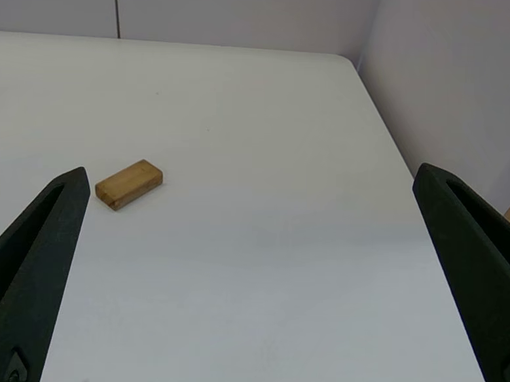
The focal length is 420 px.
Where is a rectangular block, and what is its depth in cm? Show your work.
Position in the image: (135, 180)
Endpoints: (101, 200), (156, 167)
Span in pixels = sqrt((156 - 101)^2 + (200 - 167)^2) = 64 px
Physical span: about 6.2 cm
Distance from the camera = focal length * physical span / span in pixels = 420 * 6.2 / 64 = 40.7 cm
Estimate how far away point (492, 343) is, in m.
0.086
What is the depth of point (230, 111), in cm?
53.7
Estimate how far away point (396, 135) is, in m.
0.554
